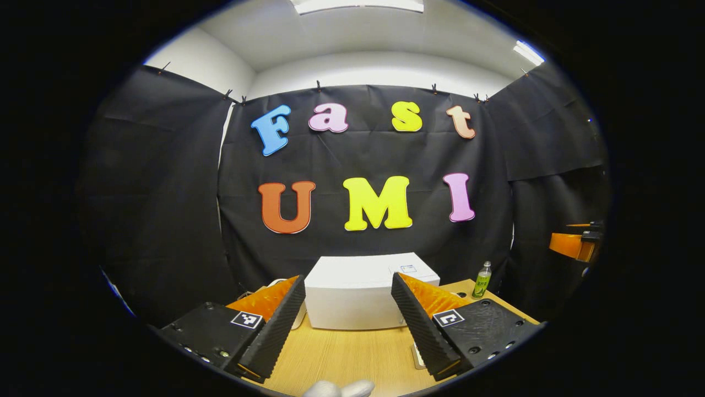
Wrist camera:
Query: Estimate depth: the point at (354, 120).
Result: 0.853 m.
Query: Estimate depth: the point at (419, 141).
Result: 0.848 m.
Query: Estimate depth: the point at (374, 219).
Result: 0.824 m.
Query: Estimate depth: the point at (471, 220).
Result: 0.800 m.
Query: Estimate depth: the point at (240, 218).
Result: 0.783 m.
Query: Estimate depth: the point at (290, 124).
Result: 0.846 m.
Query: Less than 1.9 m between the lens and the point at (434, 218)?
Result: Yes.
